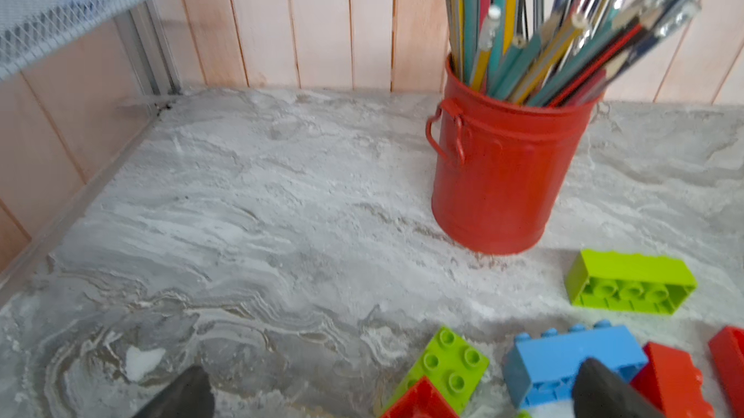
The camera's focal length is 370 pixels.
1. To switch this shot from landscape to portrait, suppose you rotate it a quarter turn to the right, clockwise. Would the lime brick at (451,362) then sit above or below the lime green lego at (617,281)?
Above
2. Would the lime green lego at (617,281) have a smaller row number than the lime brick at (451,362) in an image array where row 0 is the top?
Yes
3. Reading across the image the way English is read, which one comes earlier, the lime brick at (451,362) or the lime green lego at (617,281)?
The lime brick
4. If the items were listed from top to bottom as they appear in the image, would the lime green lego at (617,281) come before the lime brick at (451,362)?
Yes
